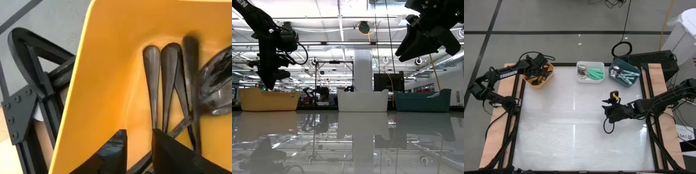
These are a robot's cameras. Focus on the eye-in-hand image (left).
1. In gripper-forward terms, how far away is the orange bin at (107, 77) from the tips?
6.9 centimetres or so.
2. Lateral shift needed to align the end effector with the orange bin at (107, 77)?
Roughly 2.1 centimetres left for the orange bin at (107, 77).
